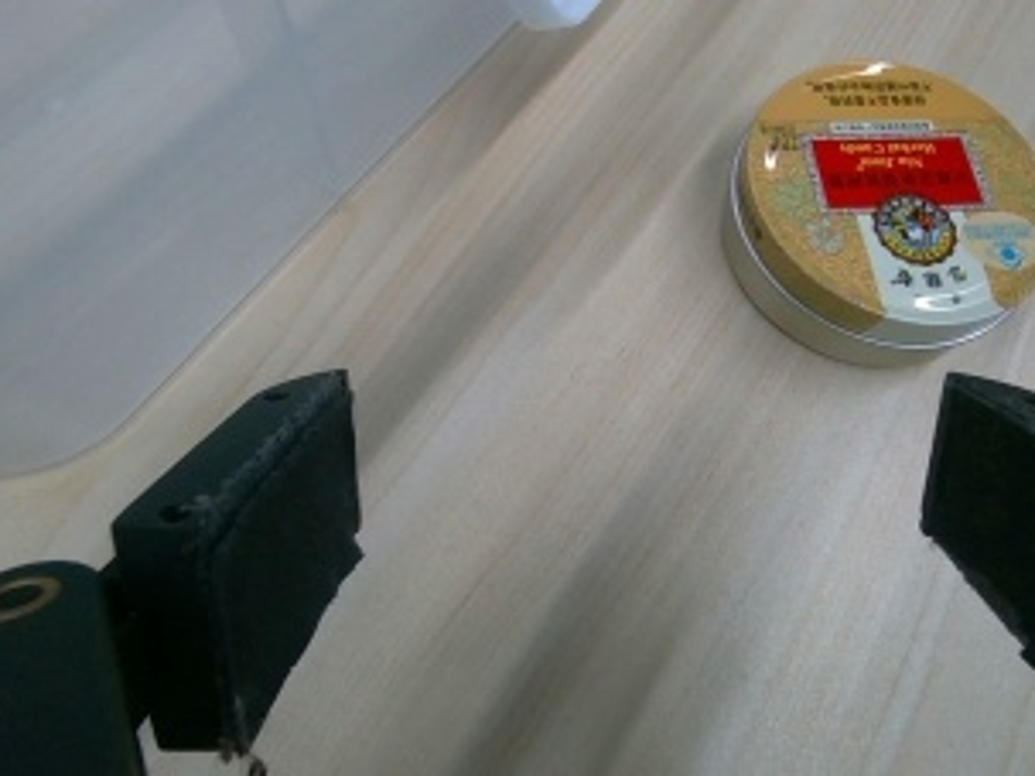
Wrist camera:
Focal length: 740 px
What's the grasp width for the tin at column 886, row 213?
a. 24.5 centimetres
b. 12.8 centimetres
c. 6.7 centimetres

c. 6.7 centimetres

